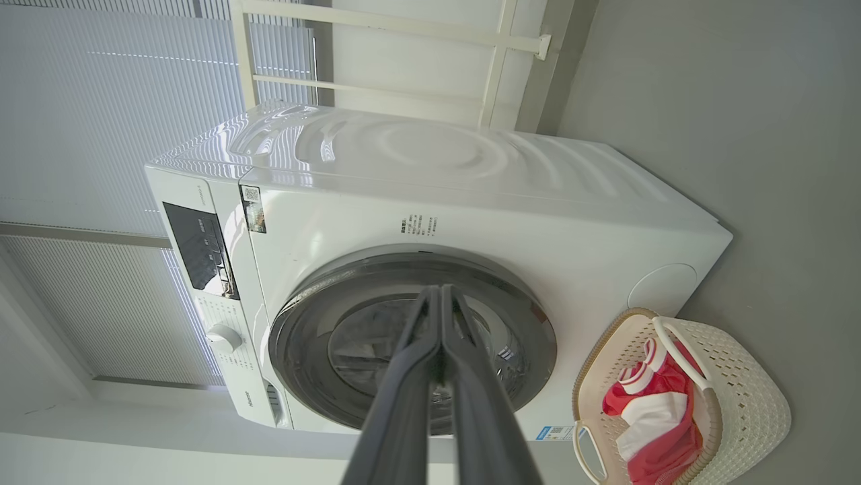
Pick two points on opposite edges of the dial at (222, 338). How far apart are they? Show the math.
Real span ≈ 5.6 cm
Opposite edges: (211, 326), (233, 350)
Span in pixels = √((233 - 211)² + (350 - 326)²) = 33 px
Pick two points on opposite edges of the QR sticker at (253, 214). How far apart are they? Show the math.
Real span ≈ 6.3 cm
Opposite edges: (249, 186), (256, 232)
Span in pixels = √((256 - 249)² + (232 - 186)²) = 47 px
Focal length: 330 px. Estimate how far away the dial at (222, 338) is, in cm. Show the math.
Distance from the camera = focal length × real span / span in pixels = 330 × 5.6 / 33 = 56.0 cm
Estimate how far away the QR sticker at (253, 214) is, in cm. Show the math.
Distance from the camera = focal length × real span / span in pixels = 330 × 6.3 / 47 = 44.2 cm
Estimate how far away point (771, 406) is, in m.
0.353
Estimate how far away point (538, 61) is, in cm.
114.3
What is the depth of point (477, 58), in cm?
116.8
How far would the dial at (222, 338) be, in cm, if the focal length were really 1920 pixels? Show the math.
Distance from the camera = focal length × real span / span in pixels = 1920 × 5.6 / 33 = 325.8 cm
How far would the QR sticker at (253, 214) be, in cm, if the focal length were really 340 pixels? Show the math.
Distance from the camera = focal length × real span / span in pixels = 340 × 6.3 / 47 = 45.6 cm
